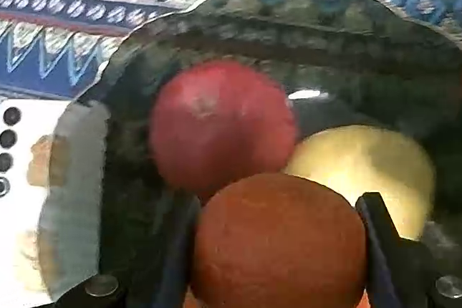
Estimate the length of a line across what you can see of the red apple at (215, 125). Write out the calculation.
True span ≈ 6.8 cm
Endpoints: (150, 153), (286, 97)
Span in pixels = √((286 − 150)² + (153 − 97)²) = 147 px
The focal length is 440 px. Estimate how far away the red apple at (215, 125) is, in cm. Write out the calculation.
Distance = focal length × true span / span in pixels = 440 × 6.8 / 147 = 20.4 cm
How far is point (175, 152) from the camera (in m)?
0.19
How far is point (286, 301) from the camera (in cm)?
8.7
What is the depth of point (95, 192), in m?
0.22
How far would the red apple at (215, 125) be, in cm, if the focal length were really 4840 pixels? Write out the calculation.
Distance = focal length × true span / span in pixels = 4840 × 6.8 / 147 = 223.9 cm
